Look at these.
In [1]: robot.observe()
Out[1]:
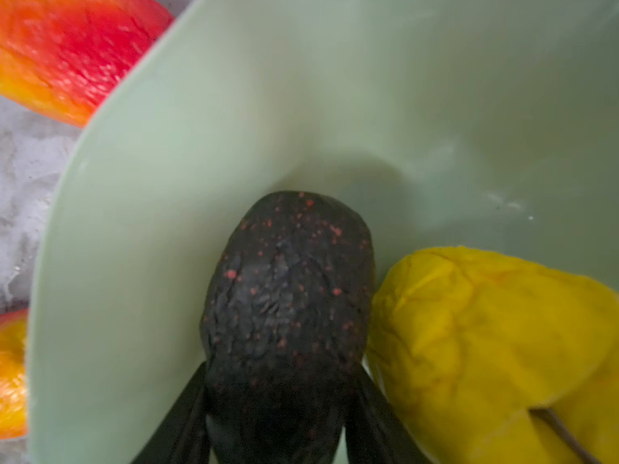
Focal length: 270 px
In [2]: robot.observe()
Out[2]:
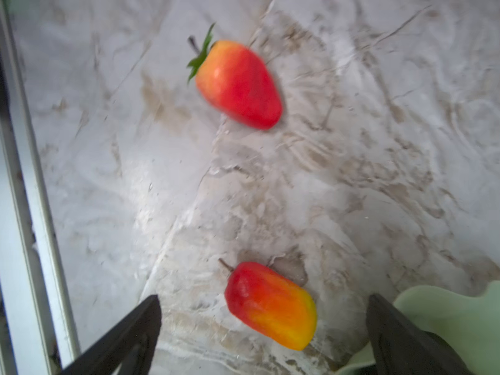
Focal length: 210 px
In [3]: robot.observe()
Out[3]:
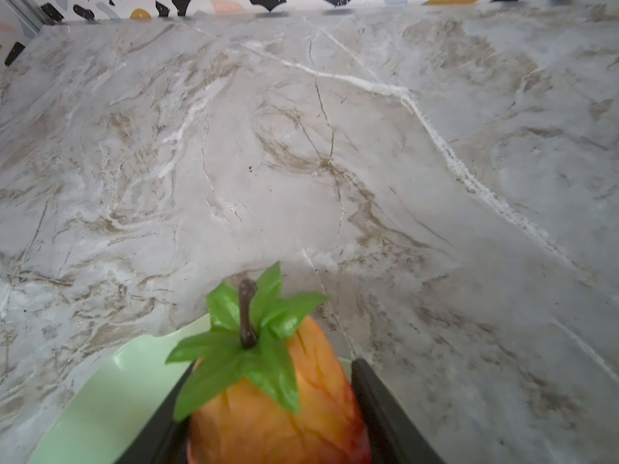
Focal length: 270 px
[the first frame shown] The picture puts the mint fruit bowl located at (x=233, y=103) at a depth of sixty-two millimetres.
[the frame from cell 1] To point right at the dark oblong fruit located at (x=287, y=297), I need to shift three millimetres right and forty-one millimetres up.
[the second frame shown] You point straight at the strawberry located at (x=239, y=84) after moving sixteen millimetres left and seventy-nine millimetres up.
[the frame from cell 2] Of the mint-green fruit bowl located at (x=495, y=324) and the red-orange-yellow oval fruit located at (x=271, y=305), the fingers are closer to the red-orange-yellow oval fruit.
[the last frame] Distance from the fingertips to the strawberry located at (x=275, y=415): thirty millimetres.
